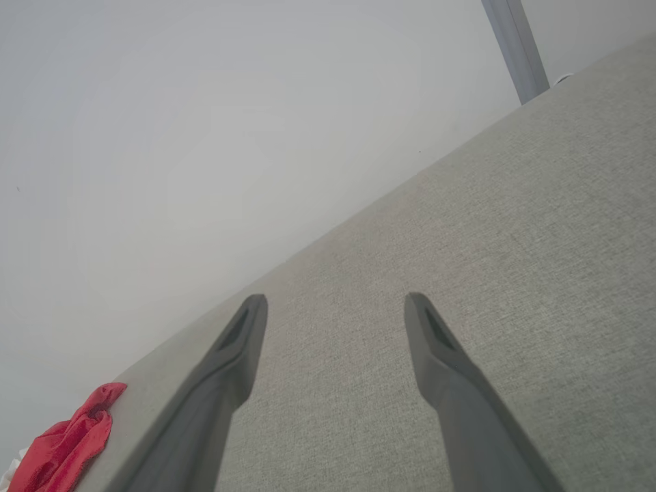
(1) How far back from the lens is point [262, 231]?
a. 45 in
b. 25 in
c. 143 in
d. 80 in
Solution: b
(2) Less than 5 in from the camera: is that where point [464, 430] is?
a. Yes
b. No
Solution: a
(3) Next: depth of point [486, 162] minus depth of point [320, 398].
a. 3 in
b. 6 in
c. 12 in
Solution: a
